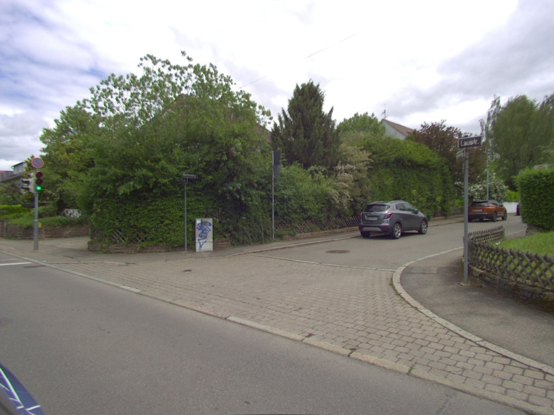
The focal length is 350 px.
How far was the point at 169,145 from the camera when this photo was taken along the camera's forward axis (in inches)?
478

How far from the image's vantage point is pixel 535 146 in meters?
40.5

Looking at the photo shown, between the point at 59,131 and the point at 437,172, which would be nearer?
the point at 59,131

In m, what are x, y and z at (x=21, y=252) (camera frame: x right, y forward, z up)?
(-11.06, 15.02, -1.89)

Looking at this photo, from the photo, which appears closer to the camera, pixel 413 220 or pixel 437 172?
pixel 413 220

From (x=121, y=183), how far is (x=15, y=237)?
1463 centimetres

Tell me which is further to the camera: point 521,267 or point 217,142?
point 217,142

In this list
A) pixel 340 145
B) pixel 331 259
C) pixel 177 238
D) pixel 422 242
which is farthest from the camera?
pixel 340 145

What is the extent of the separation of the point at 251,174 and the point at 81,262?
677cm

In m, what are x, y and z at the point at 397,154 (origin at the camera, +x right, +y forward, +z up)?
(7.62, 21.73, 3.25)

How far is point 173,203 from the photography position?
12.4 m

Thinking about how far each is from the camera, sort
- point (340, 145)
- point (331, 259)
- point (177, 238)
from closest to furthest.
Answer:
point (331, 259)
point (177, 238)
point (340, 145)

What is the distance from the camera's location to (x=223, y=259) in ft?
36.3

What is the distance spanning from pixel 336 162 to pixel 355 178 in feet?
4.78

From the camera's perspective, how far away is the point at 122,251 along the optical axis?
40.8 feet

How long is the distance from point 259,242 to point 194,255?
9.49 feet

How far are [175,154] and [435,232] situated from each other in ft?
43.8

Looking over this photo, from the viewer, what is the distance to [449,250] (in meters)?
11.5

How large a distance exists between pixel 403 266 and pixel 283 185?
7.02 meters

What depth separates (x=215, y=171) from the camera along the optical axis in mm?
12977

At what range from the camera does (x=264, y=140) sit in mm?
12382

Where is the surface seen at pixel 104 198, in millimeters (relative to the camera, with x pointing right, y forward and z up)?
(-6341, 12708, 311)

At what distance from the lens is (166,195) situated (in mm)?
12301
